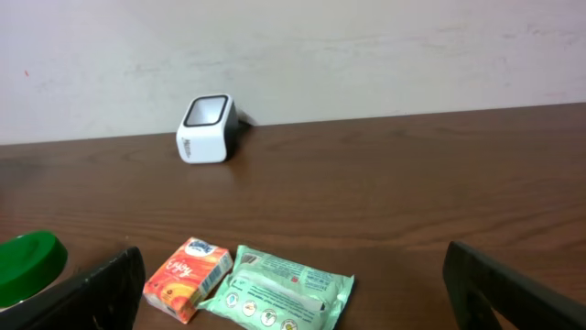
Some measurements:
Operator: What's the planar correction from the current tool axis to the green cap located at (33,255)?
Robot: Shift 0.222 m to the left and 0.105 m down.
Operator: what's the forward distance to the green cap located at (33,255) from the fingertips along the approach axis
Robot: Roughly 0.124 m.
